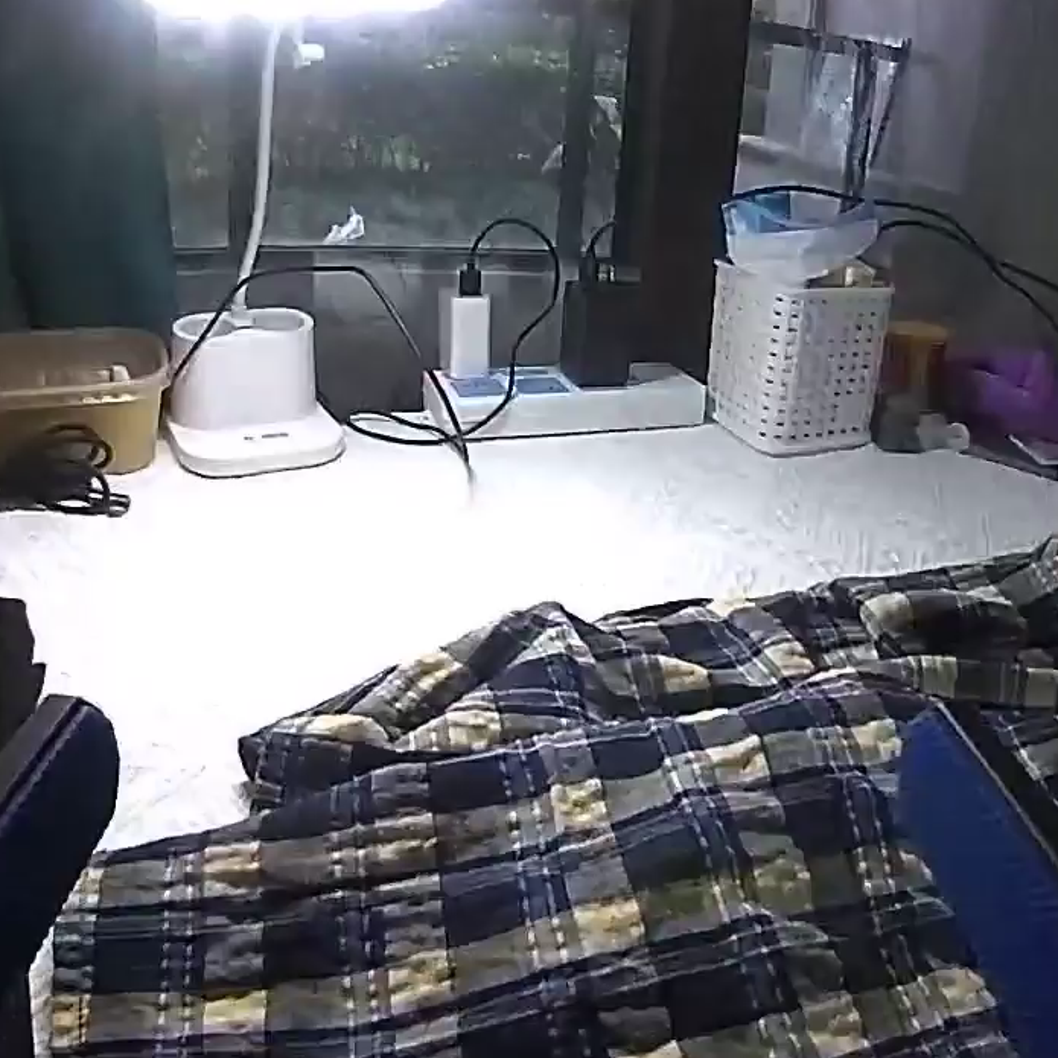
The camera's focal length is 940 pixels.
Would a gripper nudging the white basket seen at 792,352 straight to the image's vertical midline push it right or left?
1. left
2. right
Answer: 1
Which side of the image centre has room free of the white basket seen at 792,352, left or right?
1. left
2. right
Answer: 1
